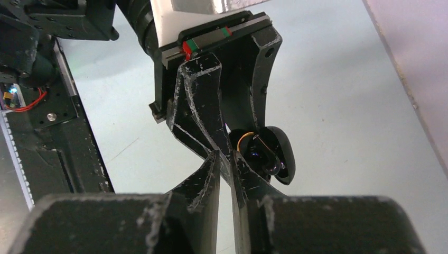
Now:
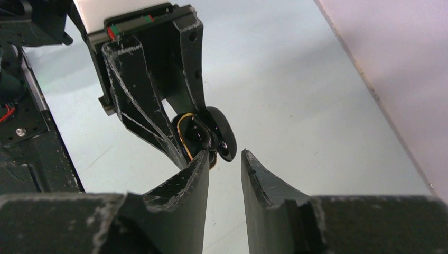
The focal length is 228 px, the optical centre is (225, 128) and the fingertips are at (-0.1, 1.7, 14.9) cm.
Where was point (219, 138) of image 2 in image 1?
[280, 161]
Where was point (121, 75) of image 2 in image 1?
[193, 97]
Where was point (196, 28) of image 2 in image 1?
[276, 43]
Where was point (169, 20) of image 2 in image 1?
[248, 34]
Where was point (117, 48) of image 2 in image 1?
[197, 69]
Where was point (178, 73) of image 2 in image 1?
[242, 87]
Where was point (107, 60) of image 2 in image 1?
[182, 80]
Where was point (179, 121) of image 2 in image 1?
[240, 140]
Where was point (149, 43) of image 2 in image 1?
[221, 57]
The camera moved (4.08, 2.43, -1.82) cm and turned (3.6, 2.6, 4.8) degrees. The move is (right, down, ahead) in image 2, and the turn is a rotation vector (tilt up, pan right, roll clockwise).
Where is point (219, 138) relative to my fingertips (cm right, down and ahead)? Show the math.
Same point in image 1: (280, 161)
Lens distortion: small
With the camera's turn undone = (280, 161) rotated by (-3.6, -2.6, -4.8) degrees = (273, 171)
Parallax in x = 273 - 219 = 54 px
Pixels from centre = 273 - 225 = 48 px
Depth = (focal length · move right - pixels from centre · move ahead) / parallax = (228 · 4.08 - 48 · (-1.82)) / 54 = (930.24 - (-87.36)) / 54 = 1017.6 / 54 = 18.8 cm
Right of the camera = (x - centre x) · depth / focal length = (219 - 225) · 18.8 / 228 = -0.5 cm
Down from the camera = (y - centre y) · depth / focal length = (138 - 128) · 18.8 / 228 = 0.8 cm
From the fingertips = (right, down, depth) - fingertips = (-0.5, 0.8, 18.8) - (-0.1, 1.7, 14.9) = (-0.4, -0.9, 3.9) cm
Between the fingers? no
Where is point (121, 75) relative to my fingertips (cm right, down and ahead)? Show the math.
Same point in image 1: (193, 97)
Lens distortion: small
With the camera's turn undone = (193, 97) rotated by (-3.6, -2.6, -4.8) degrees = (181, 115)
Parallax in x = 181 - 121 = 60 px
Pixels from centre = 181 - 225 = -44 px
Depth = (focal length · move right - pixels from centre · move ahead) / parallax = (228 · 4.08 - (-44) · (-1.82)) / 60 = (930.24 - 80.08) / 60 = 850.16 / 60 = 14.2 cm
Right of the camera = (x - centre x) · depth / focal length = (121 - 225) · 14.2 / 228 = -6.5 cm
Down from the camera = (y - centre y) · depth / focal length = (75 - 128) · 14.2 / 228 = -3.3 cm
From the fingertips = (right, down, depth) - fingertips = (-6.5, -3.3, 14.2) - (-0.1, 1.7, 14.9) = (-6.4, -5.0, -0.7) cm
Between the fingers? no
